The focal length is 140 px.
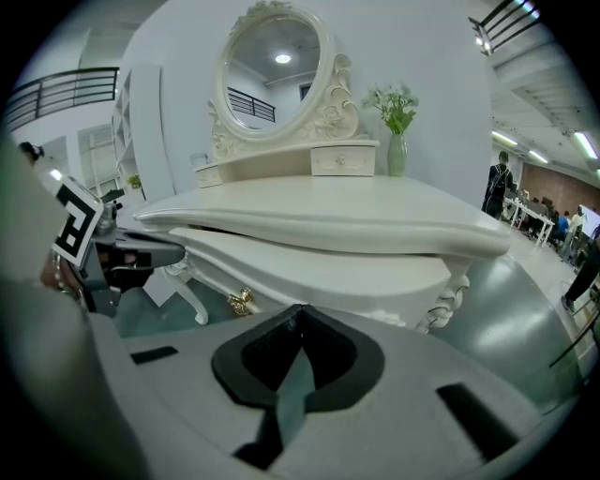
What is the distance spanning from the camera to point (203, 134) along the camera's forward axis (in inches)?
21.43

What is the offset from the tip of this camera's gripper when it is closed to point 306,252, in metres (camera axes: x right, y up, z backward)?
(0.010, 0.037, -0.024)

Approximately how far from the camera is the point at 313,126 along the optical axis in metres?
0.402

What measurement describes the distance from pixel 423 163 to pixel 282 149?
0.468 metres

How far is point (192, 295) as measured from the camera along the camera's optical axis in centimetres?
61.0

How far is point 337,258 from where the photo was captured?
0.120 meters

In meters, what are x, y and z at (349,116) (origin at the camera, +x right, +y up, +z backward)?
(0.145, 0.374, -0.350)

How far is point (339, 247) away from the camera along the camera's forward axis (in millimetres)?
113

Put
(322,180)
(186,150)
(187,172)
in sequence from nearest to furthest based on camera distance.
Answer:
(322,180) → (186,150) → (187,172)

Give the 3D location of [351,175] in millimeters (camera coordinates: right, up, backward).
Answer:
(129, 161, -348)

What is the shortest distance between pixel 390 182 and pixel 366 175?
0.085m

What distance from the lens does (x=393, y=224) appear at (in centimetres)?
9.6

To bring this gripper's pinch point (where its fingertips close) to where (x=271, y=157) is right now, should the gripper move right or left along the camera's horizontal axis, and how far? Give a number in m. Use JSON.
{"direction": "left", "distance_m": 0.098}

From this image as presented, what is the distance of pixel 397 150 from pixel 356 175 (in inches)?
5.98

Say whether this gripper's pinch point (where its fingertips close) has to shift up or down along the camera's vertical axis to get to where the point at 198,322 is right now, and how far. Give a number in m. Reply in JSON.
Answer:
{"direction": "down", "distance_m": 0.496}

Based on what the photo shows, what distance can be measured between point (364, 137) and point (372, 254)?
44.5 centimetres

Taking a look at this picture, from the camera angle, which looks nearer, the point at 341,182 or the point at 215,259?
the point at 215,259

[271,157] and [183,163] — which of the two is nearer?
[271,157]

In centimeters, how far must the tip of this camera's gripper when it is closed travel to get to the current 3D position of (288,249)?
4.9

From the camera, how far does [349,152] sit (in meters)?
0.316

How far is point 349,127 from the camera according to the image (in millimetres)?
367

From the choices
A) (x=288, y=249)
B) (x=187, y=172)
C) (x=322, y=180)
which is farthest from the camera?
(x=187, y=172)

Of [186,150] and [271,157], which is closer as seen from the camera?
[271,157]

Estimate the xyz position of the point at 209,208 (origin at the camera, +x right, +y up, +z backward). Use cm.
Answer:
(-13.2, 3.9, -17.6)

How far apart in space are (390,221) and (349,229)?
0.033 m

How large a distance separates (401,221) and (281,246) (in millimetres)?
110

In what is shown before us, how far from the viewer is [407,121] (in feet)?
0.863
